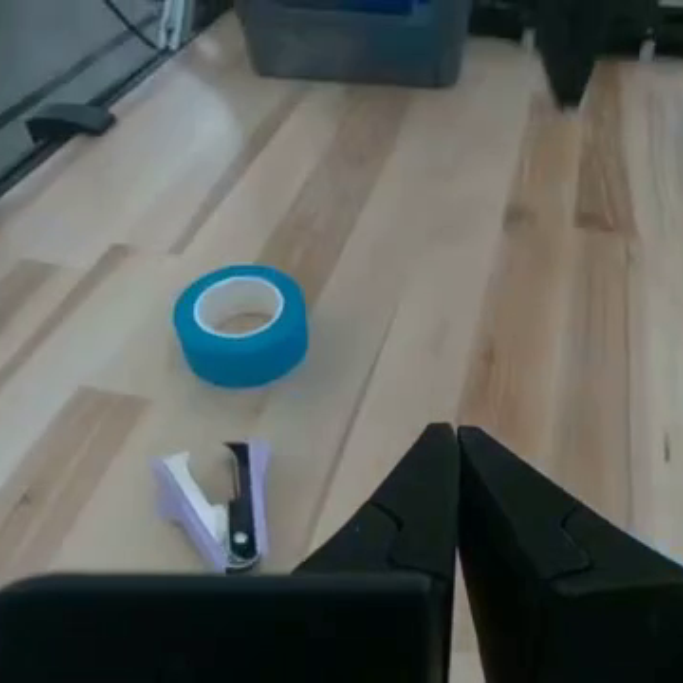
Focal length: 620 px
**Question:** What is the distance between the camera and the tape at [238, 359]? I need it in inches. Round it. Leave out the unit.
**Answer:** 11

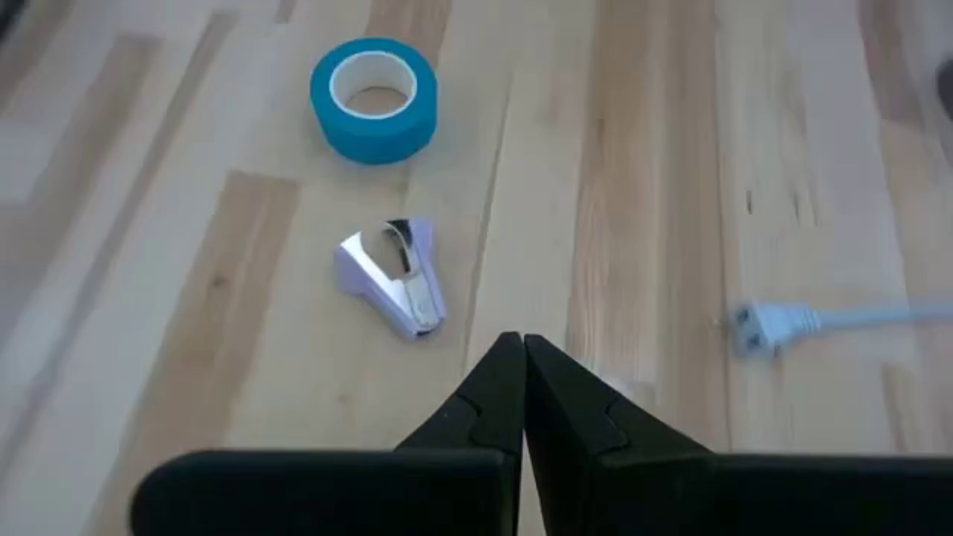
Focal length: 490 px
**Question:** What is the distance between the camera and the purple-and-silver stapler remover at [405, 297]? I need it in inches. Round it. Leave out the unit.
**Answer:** 8

